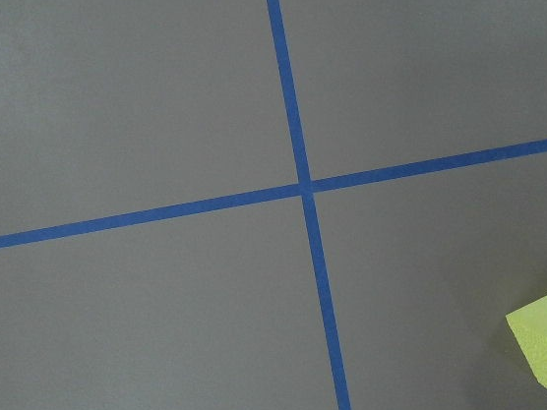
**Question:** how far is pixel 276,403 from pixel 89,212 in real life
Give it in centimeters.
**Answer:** 22.2 cm.

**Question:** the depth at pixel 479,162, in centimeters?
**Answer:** 37.0 cm.

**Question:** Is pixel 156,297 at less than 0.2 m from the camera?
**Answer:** No.

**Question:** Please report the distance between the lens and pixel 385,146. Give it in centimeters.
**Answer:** 37.2 cm.

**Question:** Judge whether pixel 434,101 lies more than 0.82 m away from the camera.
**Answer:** No.

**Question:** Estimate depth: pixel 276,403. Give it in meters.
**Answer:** 0.376 m.

